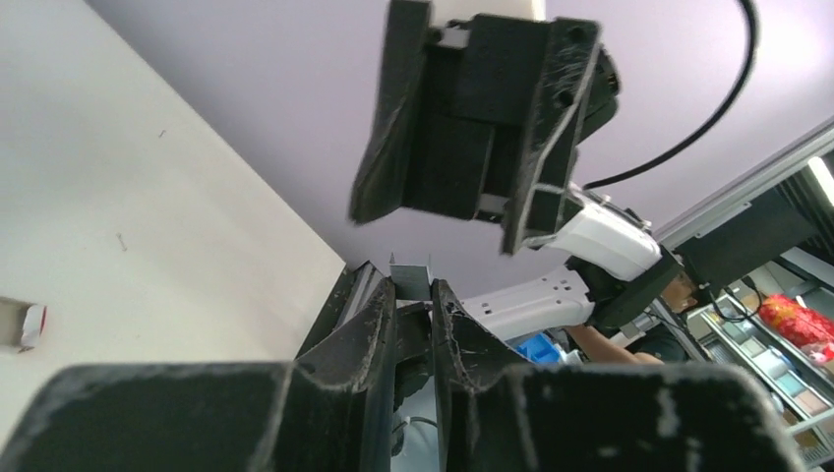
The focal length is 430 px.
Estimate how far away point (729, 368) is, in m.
0.04
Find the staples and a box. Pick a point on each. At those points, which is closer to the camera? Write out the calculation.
Staples: at (410, 274), depth ≈ 13.1 cm
Box: at (24, 326), depth ≈ 30.3 cm
Comparison: 13.1 < 30.3
Closer: staples
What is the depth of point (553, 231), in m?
0.20
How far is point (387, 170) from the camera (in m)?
0.17
